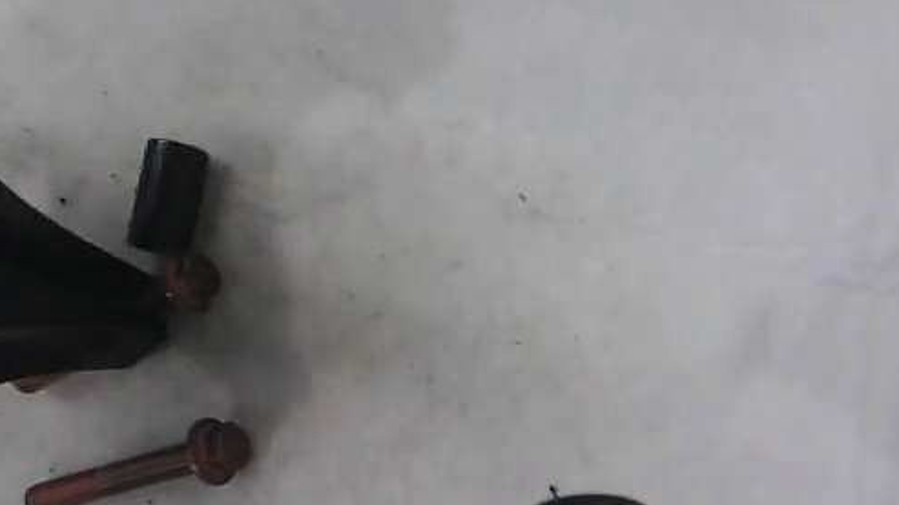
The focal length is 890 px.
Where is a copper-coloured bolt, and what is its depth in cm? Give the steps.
Location: (216, 451)
Edges: (64, 476), (251, 446)
Span in the image = √((251 - 64)² + (476 - 446)²) = 189 px
Real span ≈ 5.9 cm
Depth = focal length × real span / span in the image = 890 × 5.9 / 189 = 27.8 cm
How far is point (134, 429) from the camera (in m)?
0.278
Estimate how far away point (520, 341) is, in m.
0.262
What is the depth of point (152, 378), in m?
0.279
